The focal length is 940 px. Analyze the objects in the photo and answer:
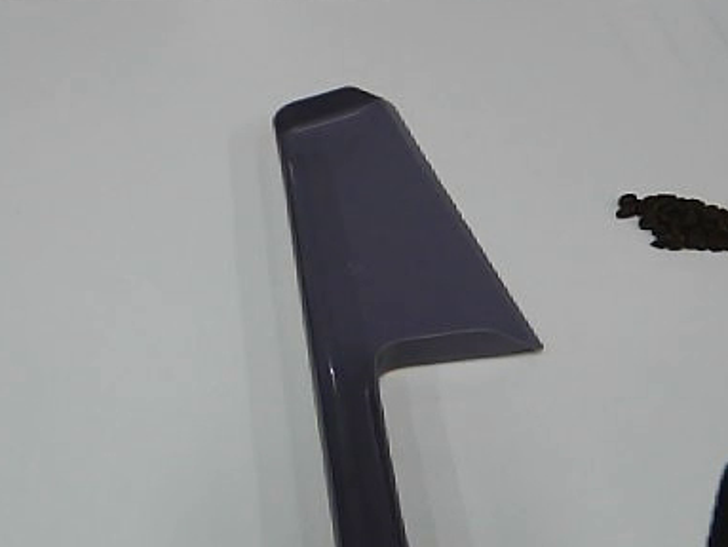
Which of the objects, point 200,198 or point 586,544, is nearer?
point 586,544

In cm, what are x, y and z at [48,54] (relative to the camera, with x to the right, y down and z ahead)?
(-21.7, -15.1, 64.4)

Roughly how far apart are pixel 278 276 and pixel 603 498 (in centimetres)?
20.1

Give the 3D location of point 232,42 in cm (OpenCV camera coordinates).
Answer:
(-9.2, -16.2, 65.8)

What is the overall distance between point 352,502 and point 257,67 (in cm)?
34.2

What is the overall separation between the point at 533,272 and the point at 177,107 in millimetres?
256

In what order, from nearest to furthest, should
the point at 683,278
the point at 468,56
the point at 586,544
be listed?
the point at 586,544 < the point at 683,278 < the point at 468,56

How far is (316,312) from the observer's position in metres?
0.484

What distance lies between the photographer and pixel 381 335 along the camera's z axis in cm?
47.7

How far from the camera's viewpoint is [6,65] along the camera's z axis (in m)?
0.635

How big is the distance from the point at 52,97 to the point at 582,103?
34.6 centimetres

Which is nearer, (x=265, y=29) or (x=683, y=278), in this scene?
(x=683, y=278)

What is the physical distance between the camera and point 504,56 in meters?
0.652

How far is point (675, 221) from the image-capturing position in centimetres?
53.9

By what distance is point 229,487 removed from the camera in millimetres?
418

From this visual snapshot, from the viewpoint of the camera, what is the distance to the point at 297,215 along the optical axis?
1.755 feet

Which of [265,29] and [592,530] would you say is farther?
[265,29]

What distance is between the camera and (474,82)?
631 millimetres

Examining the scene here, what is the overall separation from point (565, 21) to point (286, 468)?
0.413 m

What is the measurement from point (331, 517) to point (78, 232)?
8.98 inches

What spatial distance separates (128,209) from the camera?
54.0cm

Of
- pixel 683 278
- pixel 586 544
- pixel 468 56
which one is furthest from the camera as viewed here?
pixel 468 56

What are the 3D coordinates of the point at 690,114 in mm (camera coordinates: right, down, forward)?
(208, -101, 608)
